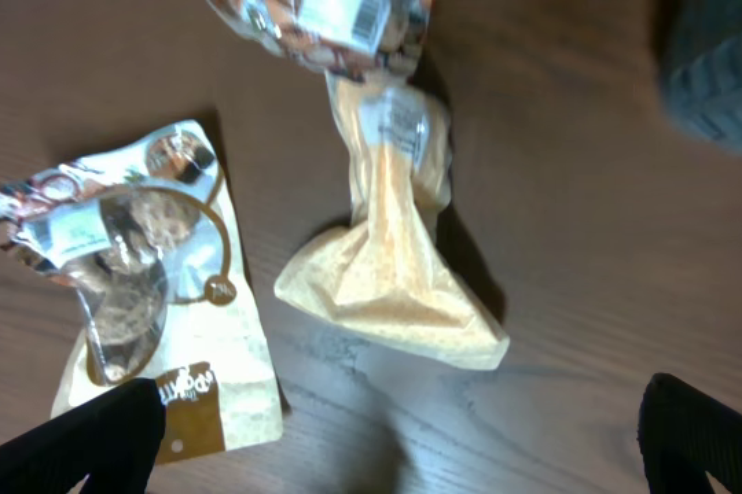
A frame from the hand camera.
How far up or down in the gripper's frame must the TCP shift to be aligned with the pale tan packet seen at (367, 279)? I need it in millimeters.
Down 65 millimeters.
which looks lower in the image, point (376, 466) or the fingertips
Point (376, 466).
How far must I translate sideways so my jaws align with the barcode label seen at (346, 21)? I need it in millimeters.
Left 15 millimeters.
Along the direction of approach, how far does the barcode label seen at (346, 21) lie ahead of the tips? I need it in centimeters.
22.1 centimeters.
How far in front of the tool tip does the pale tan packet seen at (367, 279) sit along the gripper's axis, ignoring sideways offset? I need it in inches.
6.5 inches.
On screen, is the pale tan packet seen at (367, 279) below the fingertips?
No.
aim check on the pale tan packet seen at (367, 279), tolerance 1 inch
No.
